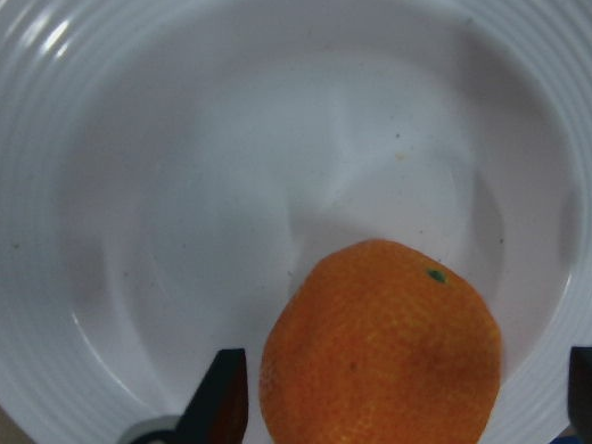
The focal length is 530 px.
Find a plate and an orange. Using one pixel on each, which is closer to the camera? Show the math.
Plate: pixel (246, 85), depth ≈ 16.8 cm
Orange: pixel (383, 352), depth ≈ 13.9 cm
Depths: 13.9 < 16.8
Answer: orange
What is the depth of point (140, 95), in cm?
14.9
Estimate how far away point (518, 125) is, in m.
0.17
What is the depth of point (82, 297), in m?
0.17
